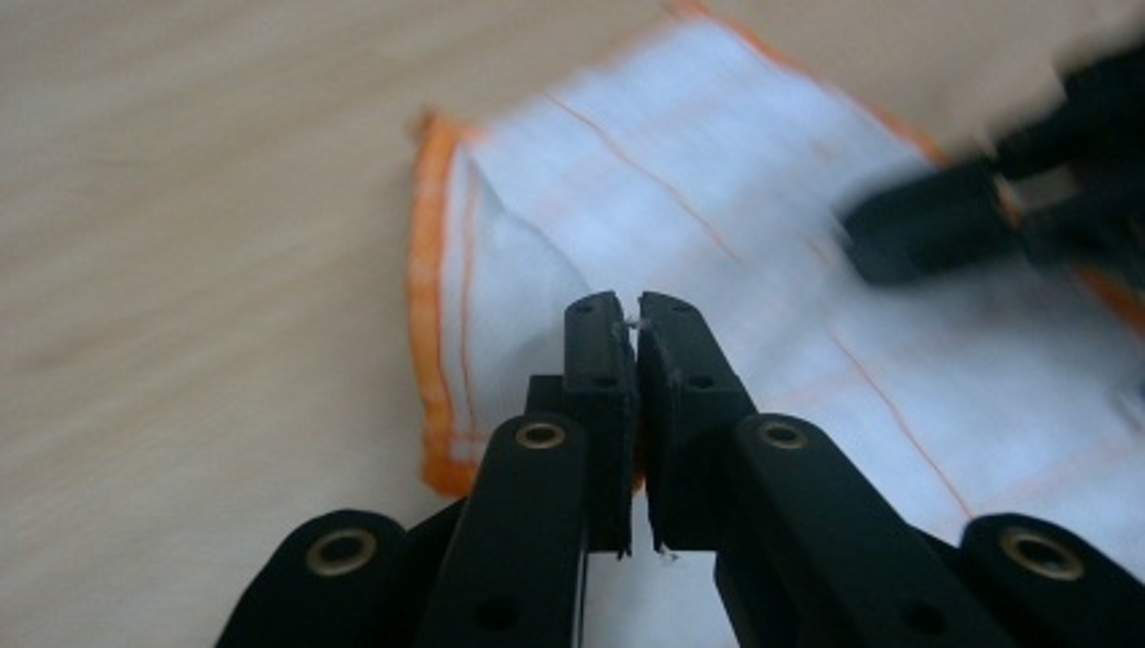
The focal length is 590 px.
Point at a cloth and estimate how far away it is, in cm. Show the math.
Position in the image: (665, 182)
Edges: (413, 233), (1116, 316)
Apparent span = sqrt((1116 - 413)^2 + (316 - 233)^2) = 708 px
Real span: about 22.0 cm
Depth = focal length * real span / apparent span = 590 * 22.0 / 708 = 18.3 cm
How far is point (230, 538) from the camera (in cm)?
13.5
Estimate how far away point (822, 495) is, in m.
0.061
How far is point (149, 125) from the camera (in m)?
0.198
